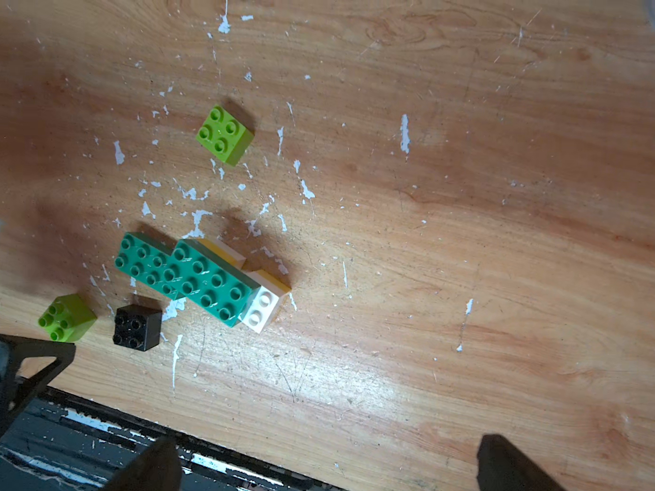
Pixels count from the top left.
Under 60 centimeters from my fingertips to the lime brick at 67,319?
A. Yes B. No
A
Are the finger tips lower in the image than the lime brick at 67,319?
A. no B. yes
B
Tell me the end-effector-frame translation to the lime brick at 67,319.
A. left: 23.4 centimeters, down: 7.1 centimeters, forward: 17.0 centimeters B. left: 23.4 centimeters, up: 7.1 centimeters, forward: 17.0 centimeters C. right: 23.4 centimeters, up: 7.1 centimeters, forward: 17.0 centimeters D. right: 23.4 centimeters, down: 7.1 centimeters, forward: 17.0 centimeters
A
